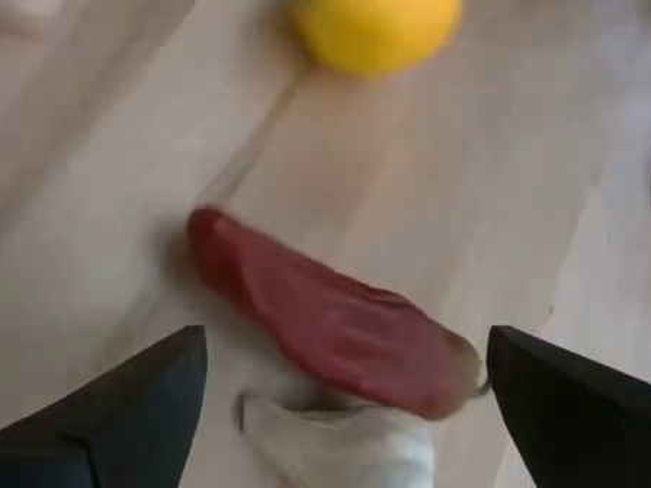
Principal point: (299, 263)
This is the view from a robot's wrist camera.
If the gripper's fingertips are the origin and the axes are the camera's (x right, y up, z forward), what are the white garlic's coordinates in meters?
(0.001, -0.040, 0.038)

Find x, y, z, in meters, such that the lemon is at the fingertip point plus (x, y, z) along the camera axes x right, y up, z forward.
(0.013, 0.096, 0.043)

Along the camera axes (x right, y up, z forward), how far is the red chili from the camera in each direction? Give signed values in meters.
(0.008, -0.020, 0.146)

